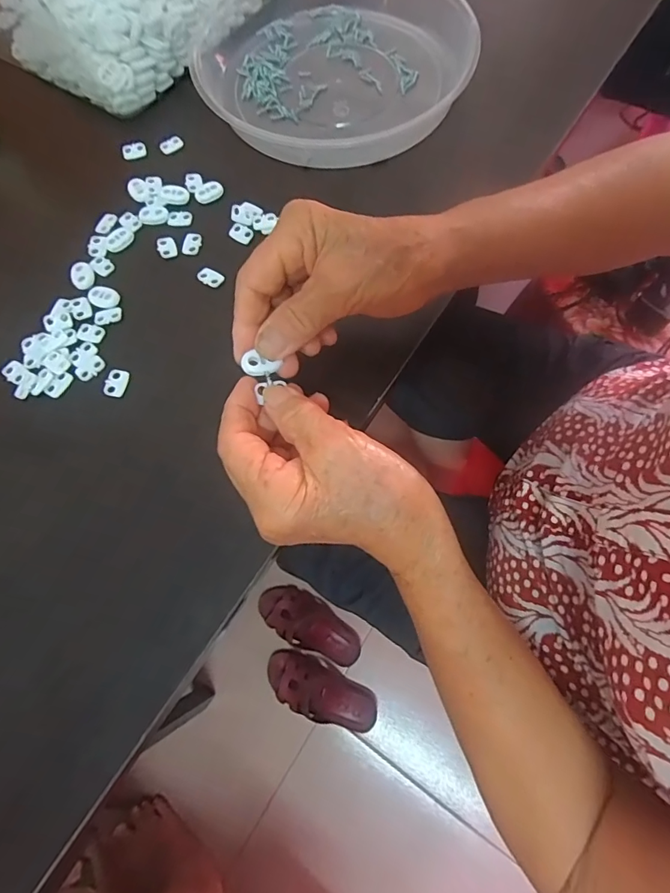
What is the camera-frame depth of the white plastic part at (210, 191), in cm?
36.3
